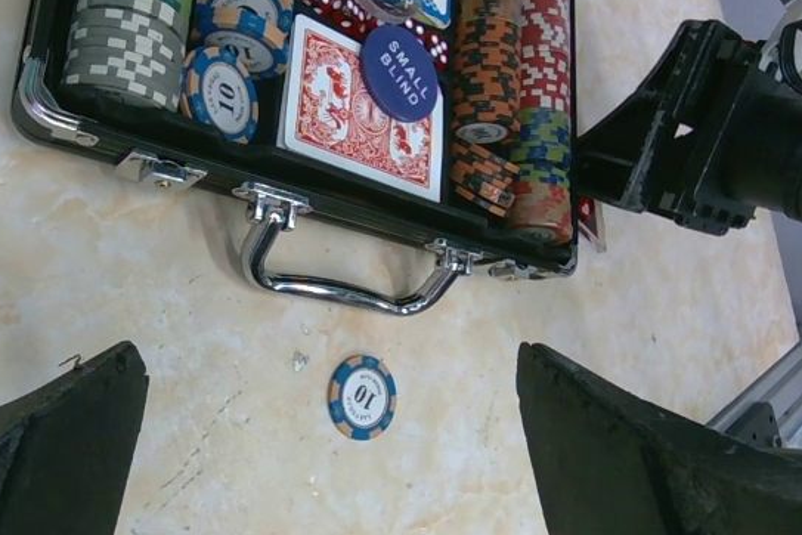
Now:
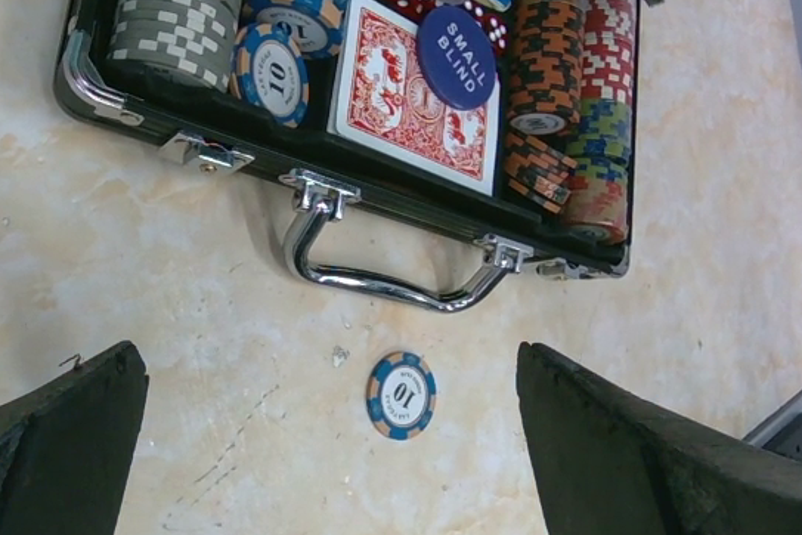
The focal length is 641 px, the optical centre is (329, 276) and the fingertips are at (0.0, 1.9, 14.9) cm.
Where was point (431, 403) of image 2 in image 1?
[392, 403]
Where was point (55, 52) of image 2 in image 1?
[11, 79]
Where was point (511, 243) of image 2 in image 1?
[460, 246]
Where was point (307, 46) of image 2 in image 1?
[255, 67]
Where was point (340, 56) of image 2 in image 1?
[286, 75]
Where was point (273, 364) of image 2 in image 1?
[235, 370]
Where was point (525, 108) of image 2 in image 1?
[468, 119]
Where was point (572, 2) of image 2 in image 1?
[508, 18]
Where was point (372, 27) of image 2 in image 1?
[317, 47]
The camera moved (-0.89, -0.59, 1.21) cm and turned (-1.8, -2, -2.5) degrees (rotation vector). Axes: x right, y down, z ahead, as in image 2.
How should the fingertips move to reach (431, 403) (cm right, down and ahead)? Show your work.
Same point in image 1: (392, 403)
Lens distortion: small
Without the rotation = (392, 403) rotated by (1.8, 2, 2.5) degrees = (409, 386)
Disparity in x = 409 - 431 = -22 px
Pixels from centre = 409 - 329 = 80 px
Depth = (focal length * move right - pixels from centre * move ahead) / disparity = (641 * (-0.89) - 80 * 1.21) / (-22) = (-570.49 - 96.8) / (-22) = -667.29 / (-22) = 30.3 cm
Right of the camera = (x - centre x) * depth / focal length = (431 - 329) * 30.3 / 641 = 4.8 cm
Down from the camera = (y - centre y) * depth / focal length = (403 - 276) * 30.3 / 641 = 6.0 cm
From the fingertips = (right, down, depth) - fingertips = (4.8, 6.0, 30.3) - (0.0, 1.9, 14.9) = (4.8, 4.1, 15.4) cm
If I closed now, would that point be between the fingertips? no
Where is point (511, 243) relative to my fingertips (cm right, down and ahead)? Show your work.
Same point in image 1: (460, 246)
Lens distortion: small
Without the rotation = (460, 246) rotated by (1.8, 2, 2.5) degrees = (485, 232)
Disparity in x = 485 - 511 = -26 px
Pixels from centre = 485 - 329 = 156 px
Depth = (focal length * move right - pixels from centre * move ahead) / disparity = (641 * (-0.89) - 156 * 1.21) / (-26) = (-570.49 - 188.76) / (-26) = -759.25 / (-26) = 29.2 cm
Right of the camera = (x - centre x) * depth / focal length = (511 - 329) * 29.2 / 641 = 8.3 cm
Down from the camera = (y - centre y) * depth / focal length = (243 - 276) * 29.2 / 641 = -1.5 cm
From the fingertips = (right, down, depth) - fingertips = (8.3, -1.5, 29.2) - (0.0, 1.9, 14.9) = (8.3, -3.4, 14.3) cm
If I closed now, would that point be between the fingertips? no
